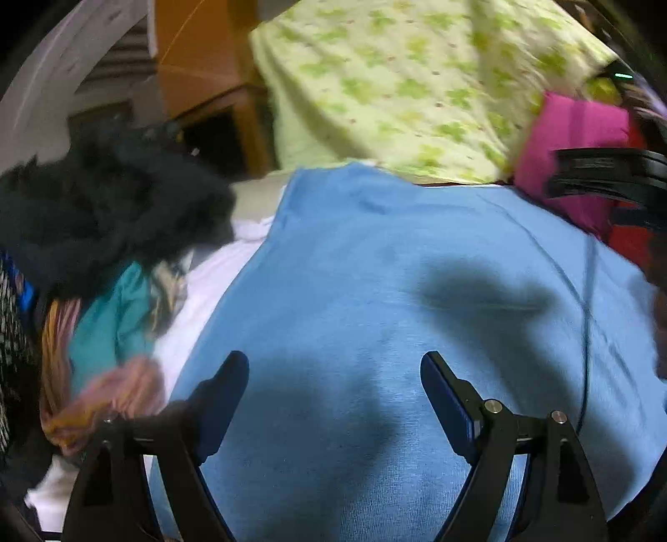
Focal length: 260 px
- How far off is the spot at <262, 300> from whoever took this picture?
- 35.0 cm.
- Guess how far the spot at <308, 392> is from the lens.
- 22.5 cm.
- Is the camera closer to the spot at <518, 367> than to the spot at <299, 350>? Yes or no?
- Yes.
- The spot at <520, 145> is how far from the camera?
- 61.2 cm.
